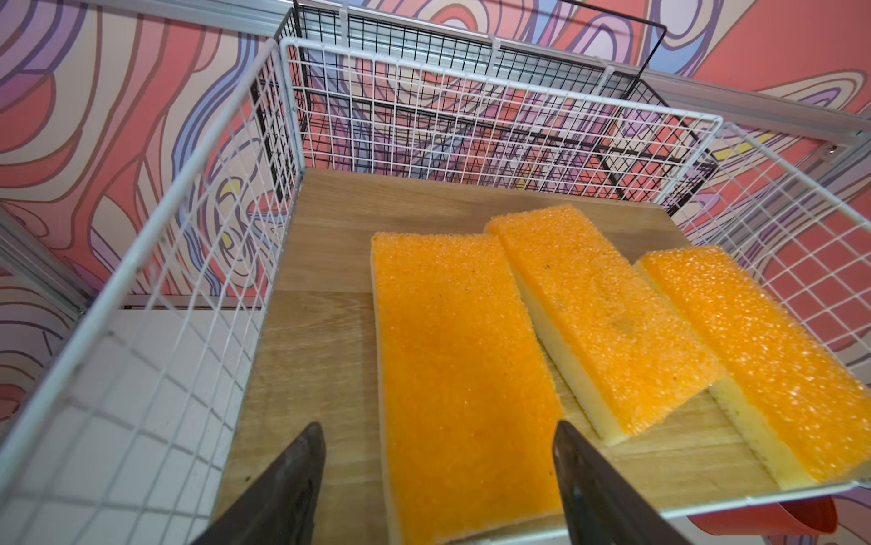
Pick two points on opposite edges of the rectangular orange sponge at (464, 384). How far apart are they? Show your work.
Real span: about 6.8 cm
Edge pixels: (380, 389), (552, 380)
Span in pixels = sqrt((552 - 380)^2 + (389 - 380)^2) = 172 px
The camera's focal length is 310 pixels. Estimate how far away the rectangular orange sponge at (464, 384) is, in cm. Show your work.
Distance = focal length * real span / span in pixels = 310 * 6.8 / 172 = 12.3 cm
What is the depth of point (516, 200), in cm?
23.0
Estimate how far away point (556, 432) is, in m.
0.09
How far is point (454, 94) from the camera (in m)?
0.37
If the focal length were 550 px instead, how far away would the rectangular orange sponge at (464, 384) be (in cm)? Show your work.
Distance = focal length * real span / span in pixels = 550 * 6.8 / 172 = 21.7 cm
